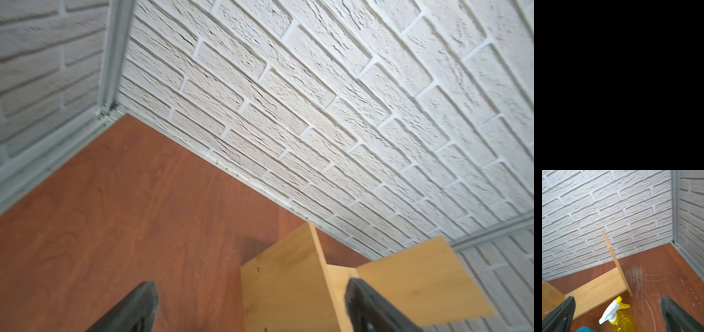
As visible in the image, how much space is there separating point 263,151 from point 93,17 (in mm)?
437

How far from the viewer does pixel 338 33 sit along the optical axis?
0.414 m

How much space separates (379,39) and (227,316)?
0.581 metres

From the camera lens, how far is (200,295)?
0.369m

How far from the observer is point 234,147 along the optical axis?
1.944 ft

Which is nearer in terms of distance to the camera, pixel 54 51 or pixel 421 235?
pixel 54 51

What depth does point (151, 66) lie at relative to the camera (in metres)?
0.468

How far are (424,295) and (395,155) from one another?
32.0 cm

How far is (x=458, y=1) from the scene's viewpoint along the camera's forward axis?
378mm

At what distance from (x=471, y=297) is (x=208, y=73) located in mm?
712

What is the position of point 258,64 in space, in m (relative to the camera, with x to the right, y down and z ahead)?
(-0.022, -0.207, 0.454)

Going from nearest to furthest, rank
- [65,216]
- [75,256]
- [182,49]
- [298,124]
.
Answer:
[75,256] < [65,216] < [182,49] < [298,124]

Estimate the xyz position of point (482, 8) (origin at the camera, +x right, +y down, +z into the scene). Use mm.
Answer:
(365, -251, 382)

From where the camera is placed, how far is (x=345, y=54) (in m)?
0.433

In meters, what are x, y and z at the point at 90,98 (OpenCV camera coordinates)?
(-0.410, -0.148, 0.448)

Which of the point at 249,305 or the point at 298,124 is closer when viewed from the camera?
the point at 249,305

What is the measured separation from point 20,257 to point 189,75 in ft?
1.379

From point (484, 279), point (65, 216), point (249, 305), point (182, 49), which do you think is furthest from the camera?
point (484, 279)

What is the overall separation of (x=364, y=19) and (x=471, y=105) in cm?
30.8

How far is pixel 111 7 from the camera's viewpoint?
0.366 metres

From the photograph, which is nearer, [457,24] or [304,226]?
[304,226]

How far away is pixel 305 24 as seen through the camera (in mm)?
407

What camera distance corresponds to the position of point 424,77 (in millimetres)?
450
